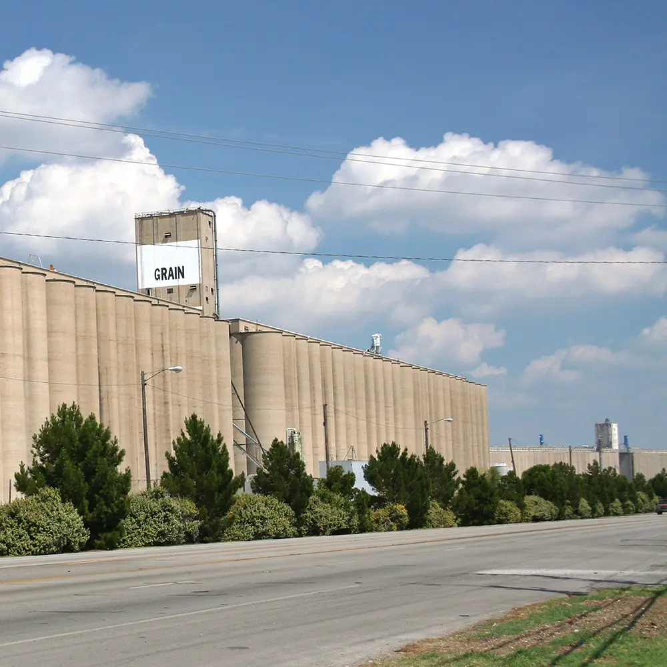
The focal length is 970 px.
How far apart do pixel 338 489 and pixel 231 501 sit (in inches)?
449

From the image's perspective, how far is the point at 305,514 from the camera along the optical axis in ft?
163

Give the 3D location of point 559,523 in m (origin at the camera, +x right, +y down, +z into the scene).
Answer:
(14.91, 12.49, 63.72)

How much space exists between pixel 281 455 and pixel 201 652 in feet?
130

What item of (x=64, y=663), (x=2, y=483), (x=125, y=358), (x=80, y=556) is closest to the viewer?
(x=64, y=663)

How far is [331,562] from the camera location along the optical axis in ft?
82.3

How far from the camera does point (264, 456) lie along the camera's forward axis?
53.2 m

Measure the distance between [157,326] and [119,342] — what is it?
17.7 ft

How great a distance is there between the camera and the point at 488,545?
3338 cm

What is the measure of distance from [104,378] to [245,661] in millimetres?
57107

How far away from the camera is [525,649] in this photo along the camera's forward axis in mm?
10695

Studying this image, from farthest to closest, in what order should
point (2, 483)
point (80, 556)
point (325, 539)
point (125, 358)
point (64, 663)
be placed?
point (125, 358) > point (2, 483) > point (325, 539) > point (80, 556) > point (64, 663)

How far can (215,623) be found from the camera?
42.7 ft

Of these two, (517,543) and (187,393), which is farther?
(187,393)

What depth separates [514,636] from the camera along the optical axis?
38.5 ft

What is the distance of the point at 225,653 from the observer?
10766 millimetres

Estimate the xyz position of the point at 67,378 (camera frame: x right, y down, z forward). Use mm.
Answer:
(-16496, 2787, 59906)

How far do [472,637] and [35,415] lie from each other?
48386mm

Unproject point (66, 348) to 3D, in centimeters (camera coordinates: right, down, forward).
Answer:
(-1671, 94, 6053)

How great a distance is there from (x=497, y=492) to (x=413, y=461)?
9.71 metres

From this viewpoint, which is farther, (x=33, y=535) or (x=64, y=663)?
(x=33, y=535)

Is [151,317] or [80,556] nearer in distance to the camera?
[80,556]

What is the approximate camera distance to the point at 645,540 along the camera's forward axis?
36562 millimetres
